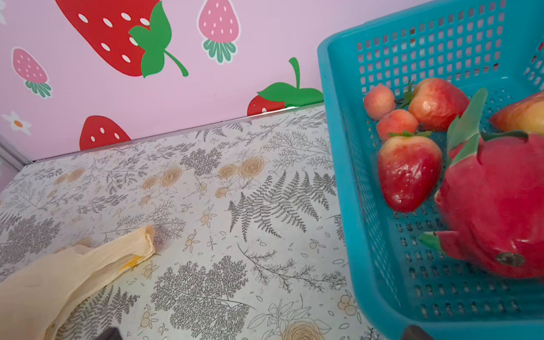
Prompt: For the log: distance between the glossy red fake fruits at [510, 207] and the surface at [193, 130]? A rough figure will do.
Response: Best guess: 49 centimetres.

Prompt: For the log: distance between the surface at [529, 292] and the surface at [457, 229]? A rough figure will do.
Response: Best guess: 8 centimetres.

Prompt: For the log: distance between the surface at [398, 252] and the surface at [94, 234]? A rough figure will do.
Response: Best guess: 43 centimetres.

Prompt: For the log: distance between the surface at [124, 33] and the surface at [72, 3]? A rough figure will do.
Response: Best guess: 9 centimetres.

